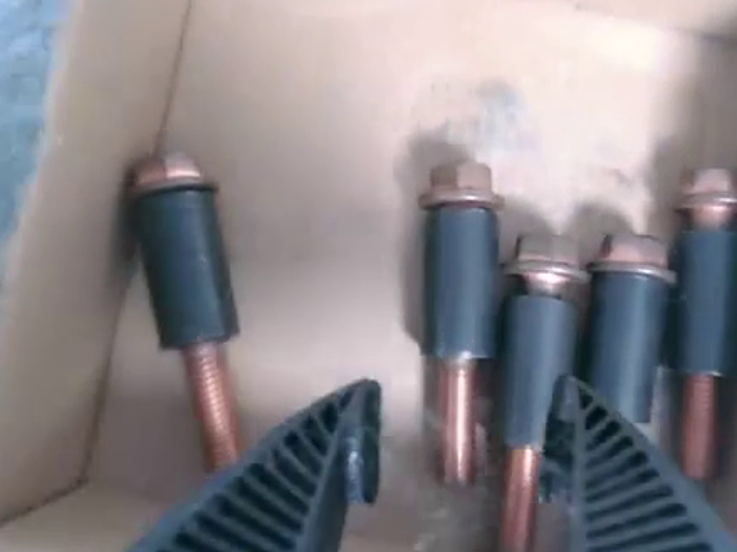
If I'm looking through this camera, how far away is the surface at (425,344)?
17.5 centimetres.

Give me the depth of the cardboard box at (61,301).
15.5 centimetres.

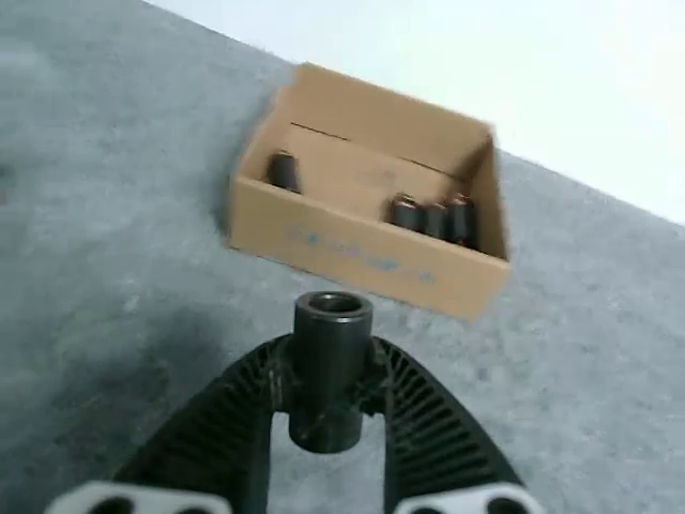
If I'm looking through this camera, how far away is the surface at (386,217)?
33.3 centimetres.

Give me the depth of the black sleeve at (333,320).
10.7 centimetres.

